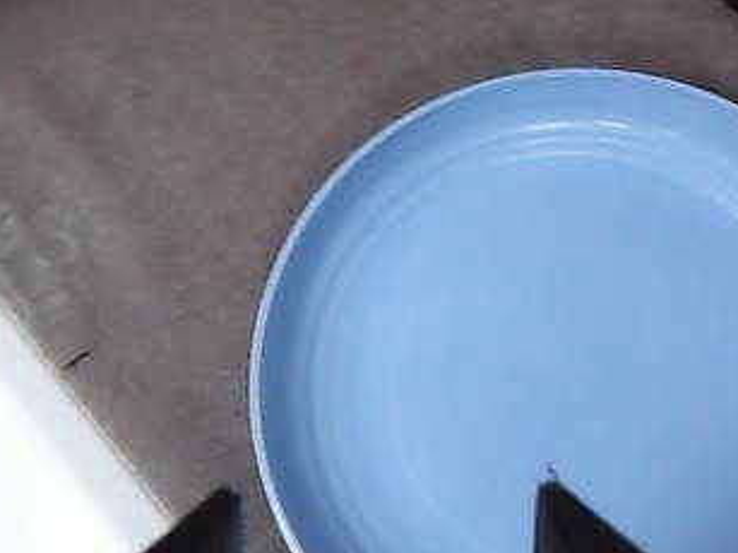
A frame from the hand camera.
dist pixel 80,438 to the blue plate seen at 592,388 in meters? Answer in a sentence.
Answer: From pixel 80,438 to the blue plate seen at 592,388 it is 0.164 m.
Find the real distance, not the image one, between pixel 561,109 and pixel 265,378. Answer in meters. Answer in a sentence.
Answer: The Euclidean distance from pixel 561,109 to pixel 265,378 measures 0.131 m.
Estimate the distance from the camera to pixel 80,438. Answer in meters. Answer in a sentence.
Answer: As far as I can tell, pixel 80,438 is 0.350 m from the camera.
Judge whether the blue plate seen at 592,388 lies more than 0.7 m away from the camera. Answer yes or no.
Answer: no
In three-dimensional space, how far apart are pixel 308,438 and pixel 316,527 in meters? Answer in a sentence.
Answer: As the crow flies, pixel 308,438 to pixel 316,527 is 0.027 m.
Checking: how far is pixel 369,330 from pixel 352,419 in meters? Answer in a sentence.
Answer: The distance separating pixel 369,330 and pixel 352,419 is roughly 0.029 m.
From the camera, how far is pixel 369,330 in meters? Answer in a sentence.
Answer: The distance from the camera to pixel 369,330 is 0.347 m.
